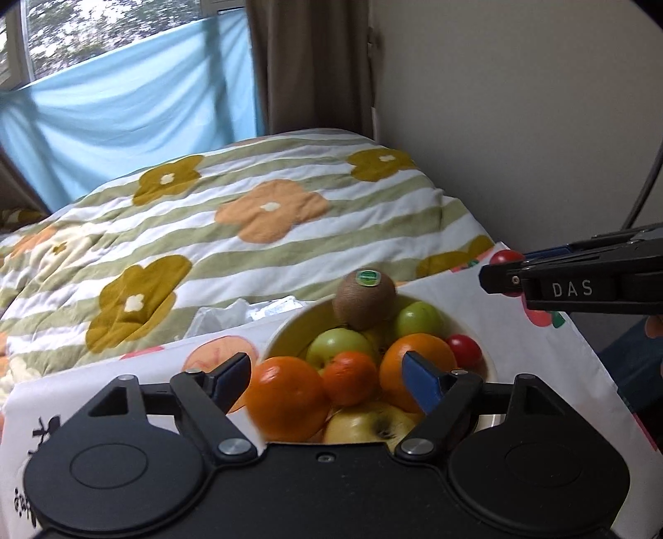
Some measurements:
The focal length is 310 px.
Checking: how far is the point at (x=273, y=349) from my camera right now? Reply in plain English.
From where the picture was taken, the point at (x=273, y=349) is about 254 mm away.
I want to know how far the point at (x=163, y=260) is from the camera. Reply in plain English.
In camera coordinates, the point at (x=163, y=260) has a depth of 657 mm.
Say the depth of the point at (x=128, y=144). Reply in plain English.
From where the picture was taken, the point at (x=128, y=144) is about 1114 mm away.
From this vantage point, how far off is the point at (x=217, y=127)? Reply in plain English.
The distance between the camera and the point at (x=217, y=127) comes out to 1271 mm.
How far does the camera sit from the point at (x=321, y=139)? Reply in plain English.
The photo places the point at (x=321, y=139) at a depth of 1082 mm.
